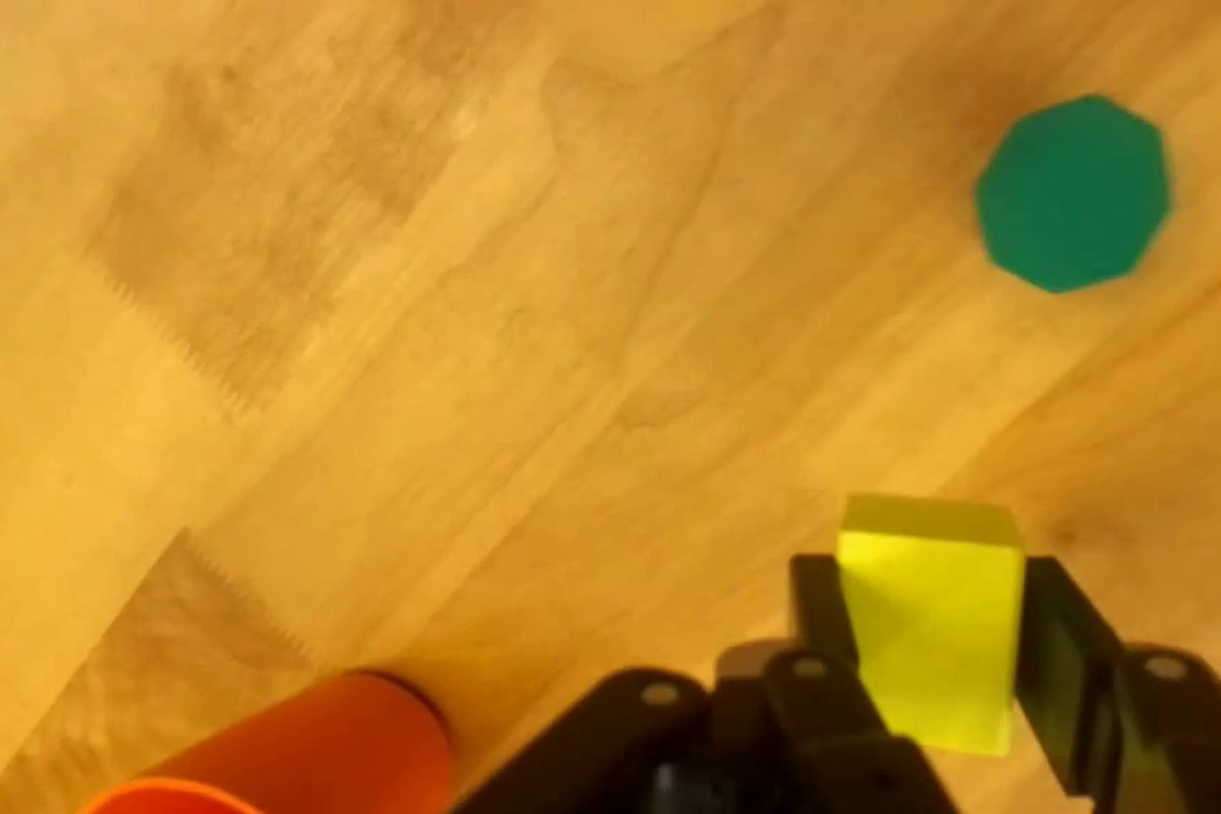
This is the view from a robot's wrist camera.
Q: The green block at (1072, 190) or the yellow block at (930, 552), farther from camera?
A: The green block.
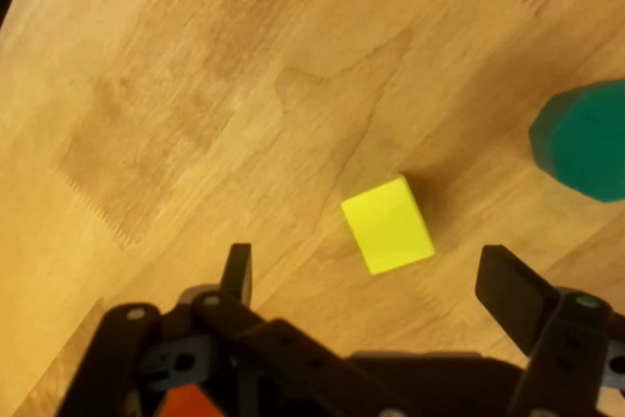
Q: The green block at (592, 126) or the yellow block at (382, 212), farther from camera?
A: The yellow block.
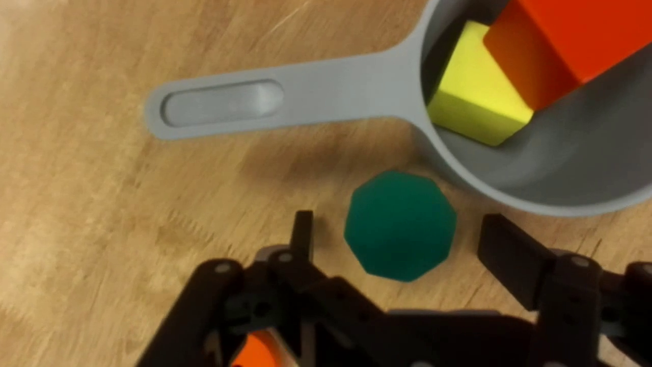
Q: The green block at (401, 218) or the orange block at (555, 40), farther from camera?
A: The green block.
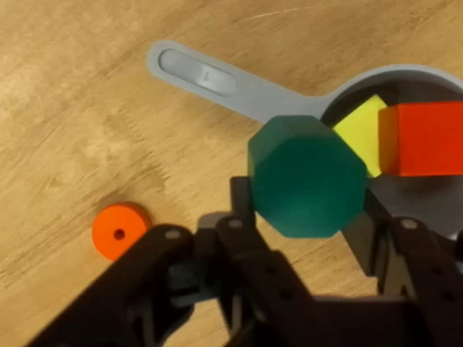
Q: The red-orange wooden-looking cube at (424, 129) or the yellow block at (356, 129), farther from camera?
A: The yellow block.
